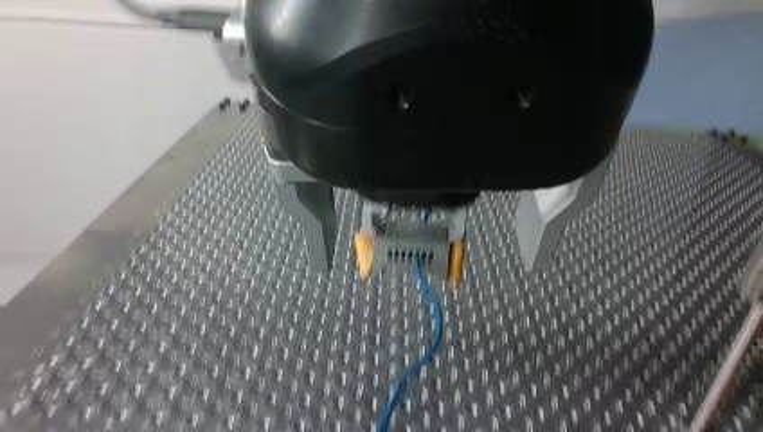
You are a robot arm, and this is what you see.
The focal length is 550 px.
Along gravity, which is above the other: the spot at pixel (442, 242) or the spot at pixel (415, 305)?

the spot at pixel (442, 242)

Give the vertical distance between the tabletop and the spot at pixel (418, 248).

roughly 88 mm

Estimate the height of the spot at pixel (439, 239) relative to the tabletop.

roughly 94 mm

